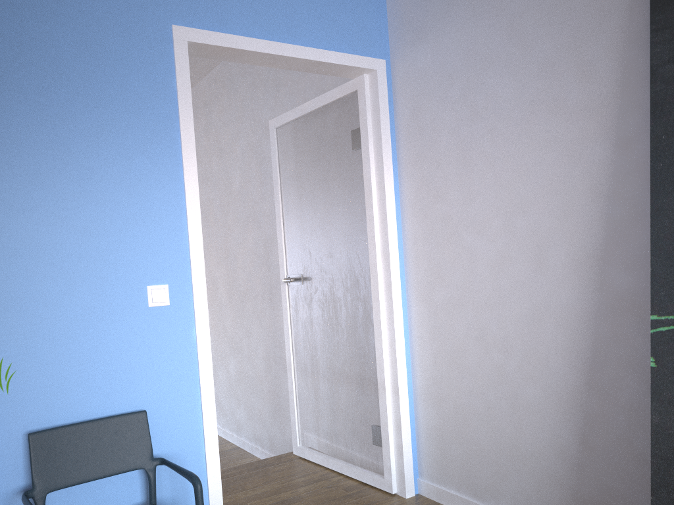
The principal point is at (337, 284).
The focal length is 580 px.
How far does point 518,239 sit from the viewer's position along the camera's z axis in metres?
2.26

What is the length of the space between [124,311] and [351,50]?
5.13 ft

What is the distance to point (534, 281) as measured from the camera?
2213mm

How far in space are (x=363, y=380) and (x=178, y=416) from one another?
107cm

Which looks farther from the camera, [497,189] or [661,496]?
[497,189]

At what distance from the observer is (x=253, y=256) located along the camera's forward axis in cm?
435

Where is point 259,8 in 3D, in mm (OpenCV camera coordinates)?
(-327, -1166, 2462)

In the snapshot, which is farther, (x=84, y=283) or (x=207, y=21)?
(x=207, y=21)

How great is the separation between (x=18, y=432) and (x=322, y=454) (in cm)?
180

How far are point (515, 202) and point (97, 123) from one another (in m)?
1.59

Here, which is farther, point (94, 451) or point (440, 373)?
point (440, 373)

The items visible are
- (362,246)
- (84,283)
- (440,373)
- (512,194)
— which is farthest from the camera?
(362,246)

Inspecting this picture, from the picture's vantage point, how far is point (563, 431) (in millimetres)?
2149

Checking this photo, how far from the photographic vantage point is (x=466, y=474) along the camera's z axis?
2602 mm

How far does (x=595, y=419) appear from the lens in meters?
2.04

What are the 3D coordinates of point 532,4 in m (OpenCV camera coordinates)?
(0.71, -1.02, 2.13)

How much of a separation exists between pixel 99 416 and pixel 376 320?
134cm

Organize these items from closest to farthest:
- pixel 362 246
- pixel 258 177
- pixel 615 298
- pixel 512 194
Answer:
pixel 615 298
pixel 512 194
pixel 362 246
pixel 258 177

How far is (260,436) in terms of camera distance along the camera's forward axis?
176 inches

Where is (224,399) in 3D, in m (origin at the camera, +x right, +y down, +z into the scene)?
(-0.98, 1.00, 5.07)

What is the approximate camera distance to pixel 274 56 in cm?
252

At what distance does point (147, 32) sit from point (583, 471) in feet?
7.50

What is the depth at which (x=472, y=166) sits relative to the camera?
2.43m
